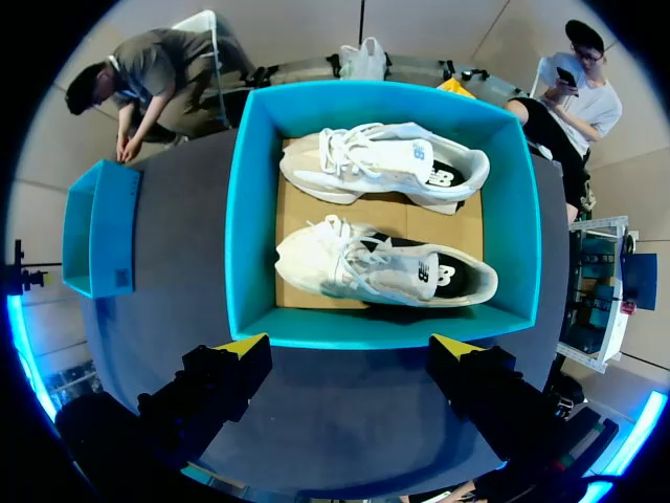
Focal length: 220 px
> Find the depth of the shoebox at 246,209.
about 230 mm
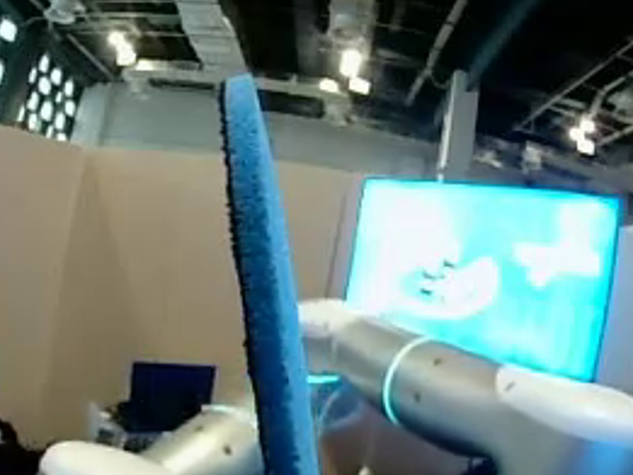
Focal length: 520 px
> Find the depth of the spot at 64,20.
about 5821 mm
